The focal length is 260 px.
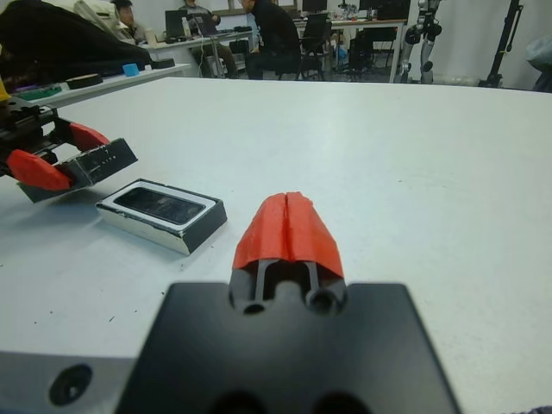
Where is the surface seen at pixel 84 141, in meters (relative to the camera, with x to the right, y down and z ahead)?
(-0.208, -0.085, 0.265)

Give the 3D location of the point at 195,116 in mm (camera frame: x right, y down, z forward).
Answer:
(-179, -216, 517)

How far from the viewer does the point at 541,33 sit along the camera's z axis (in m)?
1.981

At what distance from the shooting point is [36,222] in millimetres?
249

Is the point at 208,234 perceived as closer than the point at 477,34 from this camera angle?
Yes

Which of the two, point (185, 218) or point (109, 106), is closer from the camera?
point (185, 218)

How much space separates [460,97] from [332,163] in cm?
38.2

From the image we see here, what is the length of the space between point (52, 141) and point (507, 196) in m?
0.442

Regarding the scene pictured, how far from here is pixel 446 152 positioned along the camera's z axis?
0.305 m

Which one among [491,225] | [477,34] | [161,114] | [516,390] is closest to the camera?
[516,390]

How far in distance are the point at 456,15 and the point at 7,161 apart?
3305 mm

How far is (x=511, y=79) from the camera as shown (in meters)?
2.251

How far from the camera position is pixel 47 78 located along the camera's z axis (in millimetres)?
954

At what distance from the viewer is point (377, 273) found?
0.553ft

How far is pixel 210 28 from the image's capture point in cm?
271.9

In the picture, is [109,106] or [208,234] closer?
[208,234]

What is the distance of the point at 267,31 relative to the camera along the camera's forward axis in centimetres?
207.5

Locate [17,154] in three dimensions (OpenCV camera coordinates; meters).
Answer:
(-0.234, -0.060, 0.219)

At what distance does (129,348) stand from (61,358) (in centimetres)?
3.7

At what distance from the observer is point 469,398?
4.35 inches

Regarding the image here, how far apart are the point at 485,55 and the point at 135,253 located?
3.301 metres

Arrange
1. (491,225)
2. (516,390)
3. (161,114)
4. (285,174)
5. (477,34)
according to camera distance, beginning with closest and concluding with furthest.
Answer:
(516,390) < (491,225) < (285,174) < (161,114) < (477,34)

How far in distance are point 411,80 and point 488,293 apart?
2.801 metres
